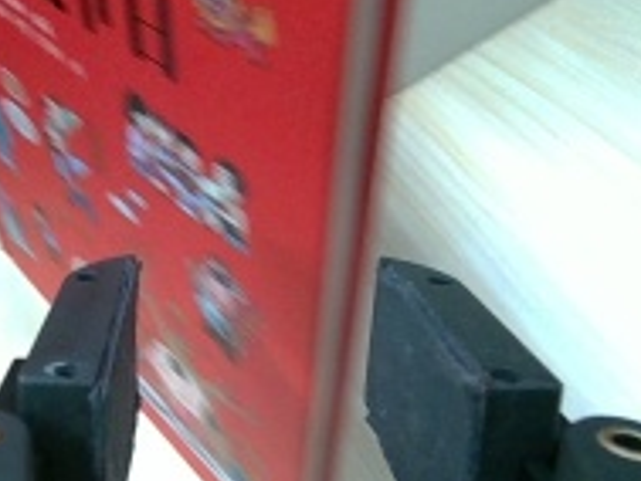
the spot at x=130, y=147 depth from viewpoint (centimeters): 16.1
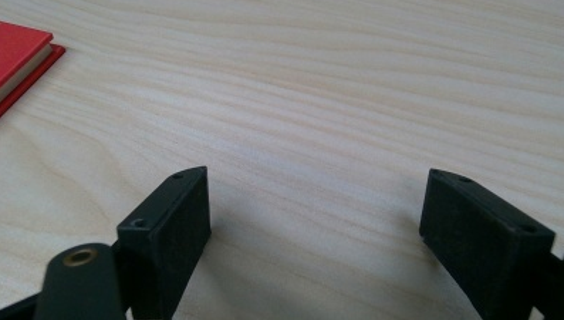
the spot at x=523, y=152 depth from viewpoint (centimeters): 11.9
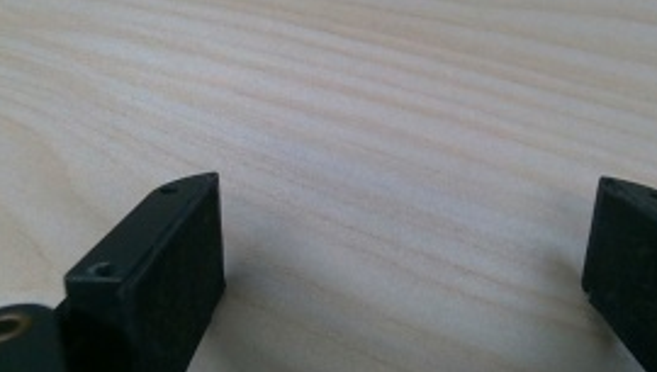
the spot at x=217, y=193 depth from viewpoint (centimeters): 8.7
